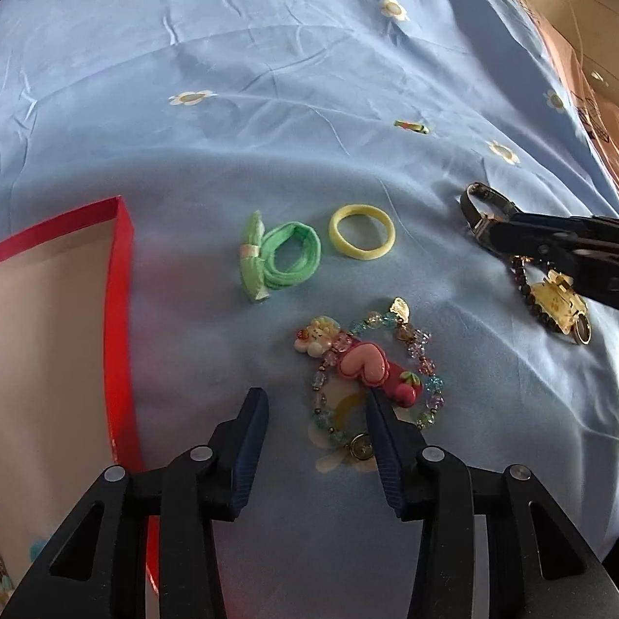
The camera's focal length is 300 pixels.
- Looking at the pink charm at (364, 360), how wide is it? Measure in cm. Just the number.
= 2.1
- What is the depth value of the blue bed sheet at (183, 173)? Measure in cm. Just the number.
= 16.3
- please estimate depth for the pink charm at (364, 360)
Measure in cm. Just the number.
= 12.8
